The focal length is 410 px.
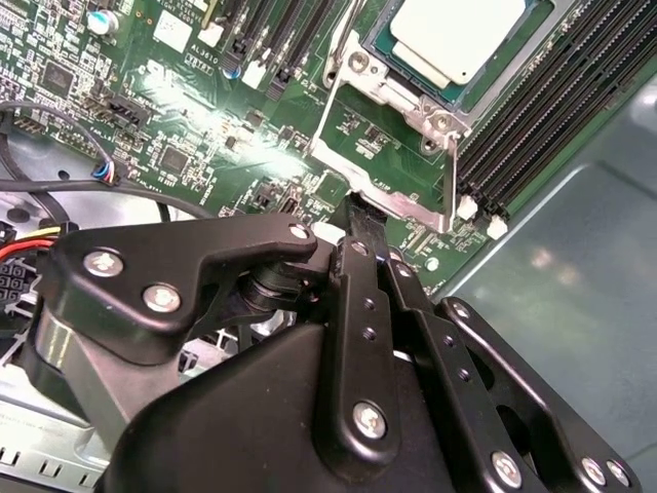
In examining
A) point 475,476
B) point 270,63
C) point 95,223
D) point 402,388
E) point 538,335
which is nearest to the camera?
point 475,476

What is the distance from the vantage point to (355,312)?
0.089 metres

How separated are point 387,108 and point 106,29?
121 mm

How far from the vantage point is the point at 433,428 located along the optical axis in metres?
0.078

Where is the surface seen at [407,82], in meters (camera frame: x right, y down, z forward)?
(0.035, -0.071, 0.177)

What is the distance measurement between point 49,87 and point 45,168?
0.051m

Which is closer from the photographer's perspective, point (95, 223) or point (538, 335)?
point (538, 335)

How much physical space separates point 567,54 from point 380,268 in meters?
0.132

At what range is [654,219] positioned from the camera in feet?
0.493

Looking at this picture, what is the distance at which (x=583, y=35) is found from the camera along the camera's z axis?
0.558 ft

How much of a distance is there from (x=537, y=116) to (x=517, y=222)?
2.13 inches

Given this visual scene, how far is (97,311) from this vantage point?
0.212 feet

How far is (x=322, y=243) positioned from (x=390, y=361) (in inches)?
2.20

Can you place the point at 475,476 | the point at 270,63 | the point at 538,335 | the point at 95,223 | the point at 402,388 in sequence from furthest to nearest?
the point at 95,223
the point at 538,335
the point at 270,63
the point at 402,388
the point at 475,476

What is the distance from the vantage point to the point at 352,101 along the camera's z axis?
18.5cm

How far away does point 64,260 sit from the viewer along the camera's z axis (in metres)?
0.067

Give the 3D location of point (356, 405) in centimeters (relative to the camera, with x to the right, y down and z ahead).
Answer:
(0.5, 2.6, 6.5)

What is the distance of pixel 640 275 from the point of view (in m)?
0.149

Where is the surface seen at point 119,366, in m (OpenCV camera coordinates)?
(-0.034, 0.020, 0.066)

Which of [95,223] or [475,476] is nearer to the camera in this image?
[475,476]

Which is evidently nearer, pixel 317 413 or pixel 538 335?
pixel 317 413

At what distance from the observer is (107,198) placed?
22.4 centimetres

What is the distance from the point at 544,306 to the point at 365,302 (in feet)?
0.398
